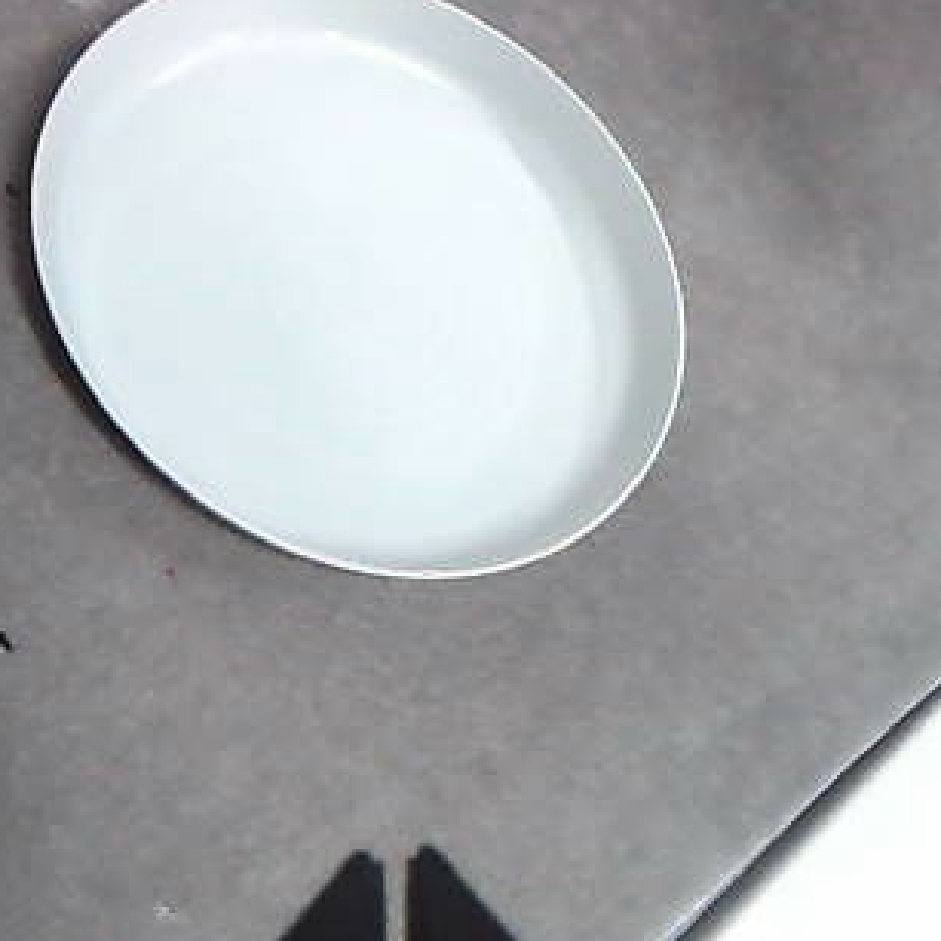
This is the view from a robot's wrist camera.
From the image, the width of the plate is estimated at 19 cm.
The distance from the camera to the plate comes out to 38 cm.
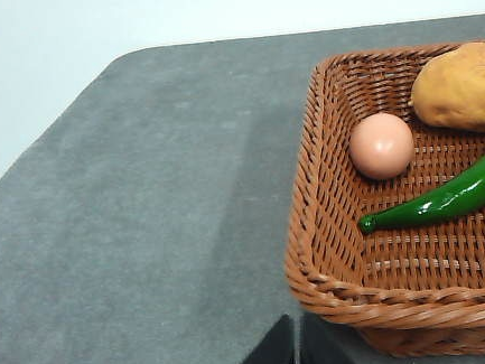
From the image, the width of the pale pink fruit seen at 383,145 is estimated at 4 cm.
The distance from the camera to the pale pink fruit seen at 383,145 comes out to 33 cm.
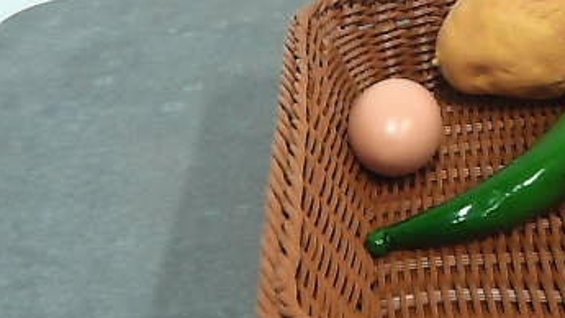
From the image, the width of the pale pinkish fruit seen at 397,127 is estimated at 4 cm.
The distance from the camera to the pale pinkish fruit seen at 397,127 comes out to 33 cm.
